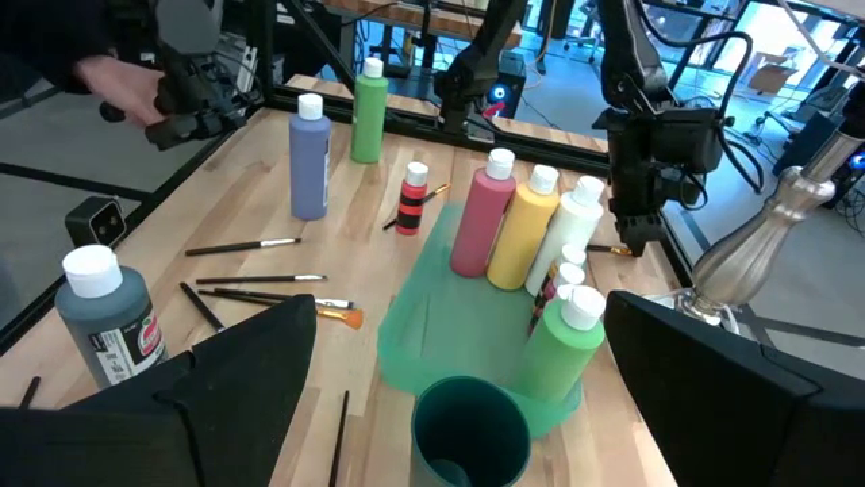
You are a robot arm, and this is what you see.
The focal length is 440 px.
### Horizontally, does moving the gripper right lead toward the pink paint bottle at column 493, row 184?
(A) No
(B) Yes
B

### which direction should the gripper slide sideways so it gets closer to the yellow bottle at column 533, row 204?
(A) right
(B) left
A

